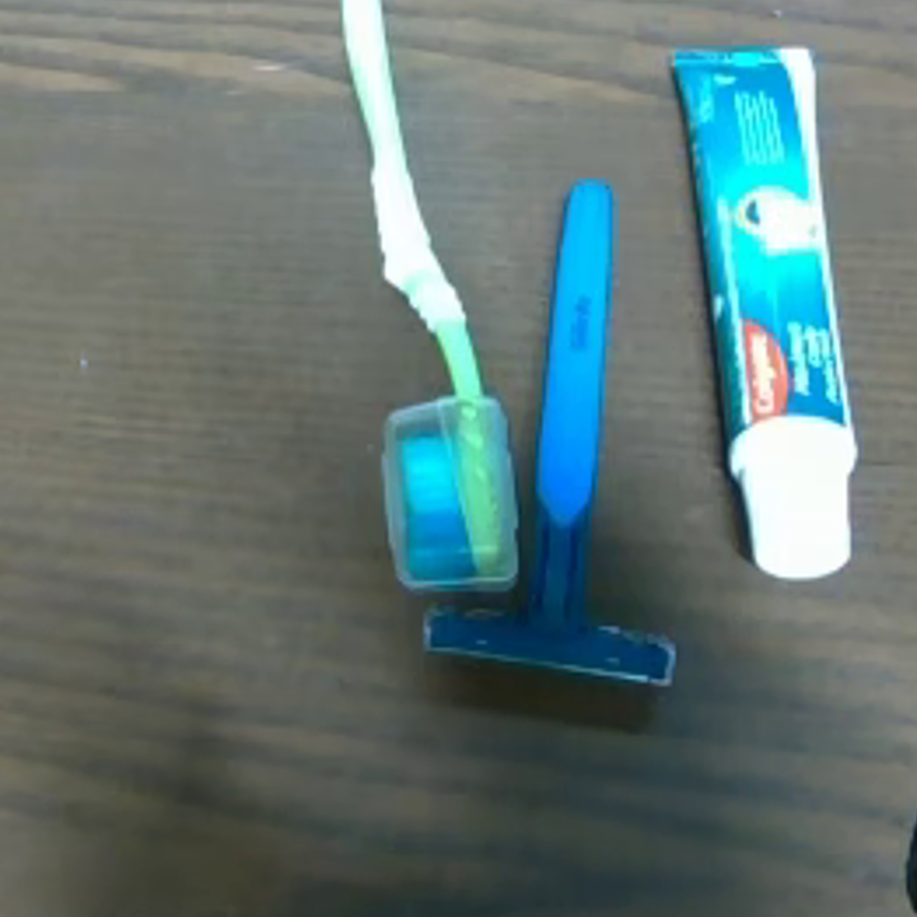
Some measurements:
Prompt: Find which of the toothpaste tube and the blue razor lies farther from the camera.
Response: The toothpaste tube

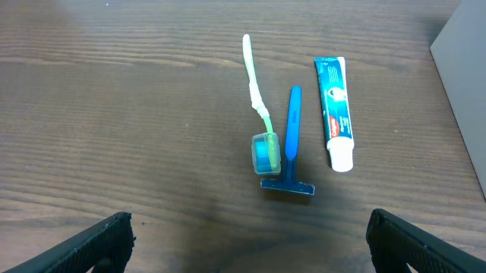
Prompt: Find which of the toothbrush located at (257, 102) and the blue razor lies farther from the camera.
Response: The toothbrush

